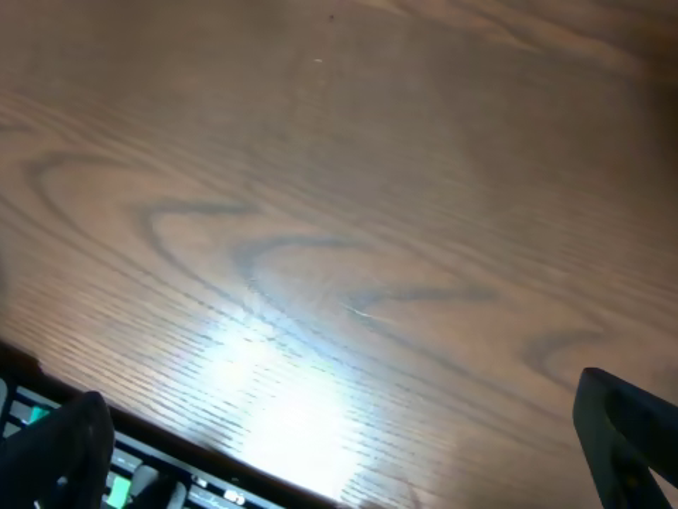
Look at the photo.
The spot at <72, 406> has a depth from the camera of 8 centimetres.
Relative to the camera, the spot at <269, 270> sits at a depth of 37 centimetres.
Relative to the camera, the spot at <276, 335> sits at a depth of 37 centimetres.
